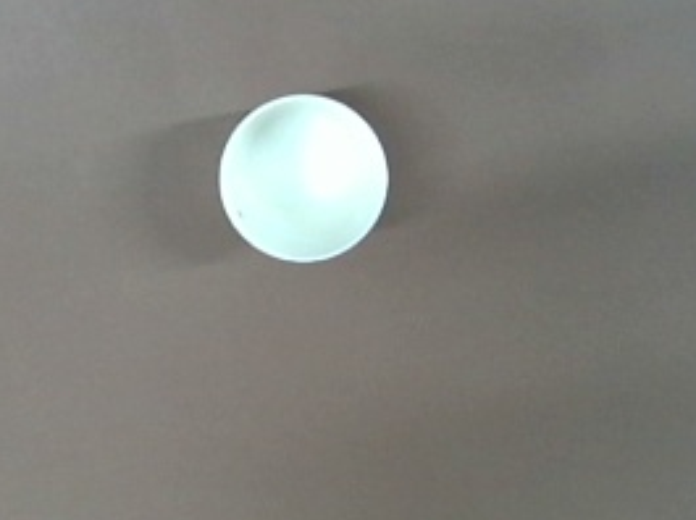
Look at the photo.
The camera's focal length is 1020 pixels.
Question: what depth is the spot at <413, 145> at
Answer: 0.55 meters

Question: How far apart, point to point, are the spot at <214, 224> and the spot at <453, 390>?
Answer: 0.16 meters

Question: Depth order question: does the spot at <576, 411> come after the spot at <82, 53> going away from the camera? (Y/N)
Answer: Y

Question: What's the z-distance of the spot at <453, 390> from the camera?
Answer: 0.59 meters

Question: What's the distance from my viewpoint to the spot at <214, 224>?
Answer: 0.55 meters

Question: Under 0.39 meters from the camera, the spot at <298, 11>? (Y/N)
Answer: N

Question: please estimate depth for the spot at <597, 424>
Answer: 0.60 meters

